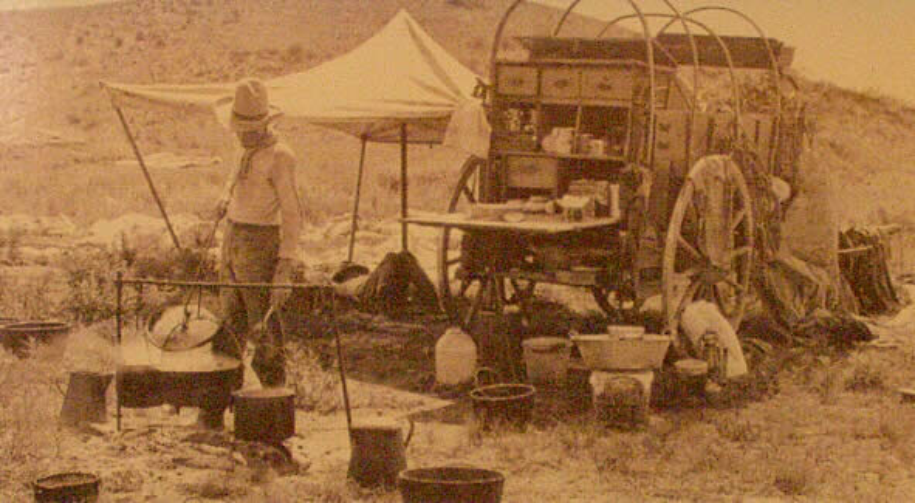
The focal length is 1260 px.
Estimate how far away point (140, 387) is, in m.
6.035
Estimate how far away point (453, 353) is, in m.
8.039
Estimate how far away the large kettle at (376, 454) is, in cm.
550.8
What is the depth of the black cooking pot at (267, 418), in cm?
591.0
